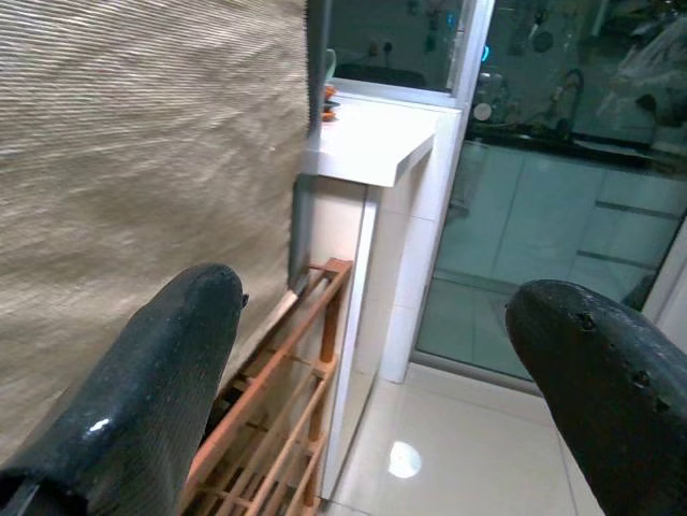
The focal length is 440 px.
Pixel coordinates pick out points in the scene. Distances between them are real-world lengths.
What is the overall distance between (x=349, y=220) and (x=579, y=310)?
572mm

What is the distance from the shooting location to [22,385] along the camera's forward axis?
0.622ft

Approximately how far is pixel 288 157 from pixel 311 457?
1.939 feet

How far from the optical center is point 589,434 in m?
0.07

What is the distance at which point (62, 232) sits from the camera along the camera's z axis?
7.41 inches

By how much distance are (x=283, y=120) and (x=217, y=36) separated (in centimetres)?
10.9

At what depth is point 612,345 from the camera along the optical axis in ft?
0.23

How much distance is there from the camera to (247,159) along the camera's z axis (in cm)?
31.3

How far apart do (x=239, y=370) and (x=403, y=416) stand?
80.6cm

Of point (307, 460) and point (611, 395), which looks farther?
point (307, 460)

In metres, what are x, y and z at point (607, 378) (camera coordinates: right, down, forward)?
(0.044, 0.022, 0.070)

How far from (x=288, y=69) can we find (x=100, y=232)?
0.700 ft

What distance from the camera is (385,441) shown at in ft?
3.38

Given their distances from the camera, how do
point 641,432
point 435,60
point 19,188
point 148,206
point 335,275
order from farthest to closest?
point 435,60 > point 335,275 > point 148,206 > point 19,188 > point 641,432

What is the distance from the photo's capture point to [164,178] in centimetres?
23.5

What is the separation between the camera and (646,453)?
0.207ft

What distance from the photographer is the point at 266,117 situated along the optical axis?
32.9 centimetres

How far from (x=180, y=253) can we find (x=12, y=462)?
0.23 meters

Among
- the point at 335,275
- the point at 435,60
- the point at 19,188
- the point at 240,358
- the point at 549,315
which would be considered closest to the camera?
the point at 549,315

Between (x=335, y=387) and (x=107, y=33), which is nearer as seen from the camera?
(x=107, y=33)

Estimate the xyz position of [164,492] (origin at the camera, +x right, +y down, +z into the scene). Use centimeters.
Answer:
(-2.7, 3.8, 6.6)

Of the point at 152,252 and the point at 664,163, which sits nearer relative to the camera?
the point at 152,252

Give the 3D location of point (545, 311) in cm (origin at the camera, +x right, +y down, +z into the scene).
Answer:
(4.1, 1.3, 8.6)
